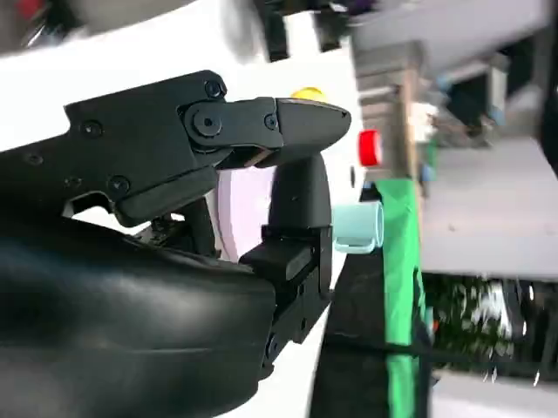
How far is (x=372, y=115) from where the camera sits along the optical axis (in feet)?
5.890

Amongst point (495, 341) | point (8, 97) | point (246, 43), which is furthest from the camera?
point (495, 341)

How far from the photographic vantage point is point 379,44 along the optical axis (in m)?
2.005

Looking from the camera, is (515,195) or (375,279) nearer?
(375,279)

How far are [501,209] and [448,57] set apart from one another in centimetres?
108.3

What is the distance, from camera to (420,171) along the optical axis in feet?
6.742

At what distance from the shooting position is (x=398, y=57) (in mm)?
1810

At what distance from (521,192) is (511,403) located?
136.0 cm

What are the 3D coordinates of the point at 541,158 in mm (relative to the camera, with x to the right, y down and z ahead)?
(1928, -399, 2481)

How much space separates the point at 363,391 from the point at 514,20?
2.176 m

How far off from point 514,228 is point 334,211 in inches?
85.74

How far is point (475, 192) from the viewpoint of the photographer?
247.2 cm

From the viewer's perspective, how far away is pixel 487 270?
8.000ft

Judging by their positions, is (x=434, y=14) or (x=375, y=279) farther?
(x=434, y=14)

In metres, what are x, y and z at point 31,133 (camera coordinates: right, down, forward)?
(-0.119, -0.038, 0.163)

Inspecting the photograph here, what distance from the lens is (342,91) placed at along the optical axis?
0.701m

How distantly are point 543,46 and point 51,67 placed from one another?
272.3 centimetres

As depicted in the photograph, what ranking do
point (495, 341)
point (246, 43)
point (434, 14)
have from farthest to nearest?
point (495, 341)
point (434, 14)
point (246, 43)

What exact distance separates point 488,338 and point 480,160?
193.0 centimetres

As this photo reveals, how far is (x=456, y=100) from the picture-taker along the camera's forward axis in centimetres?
215.9

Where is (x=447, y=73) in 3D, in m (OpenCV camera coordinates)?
(1.033, -0.853, 2.077)

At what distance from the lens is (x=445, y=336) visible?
3.586m

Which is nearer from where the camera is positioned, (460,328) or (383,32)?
(383,32)
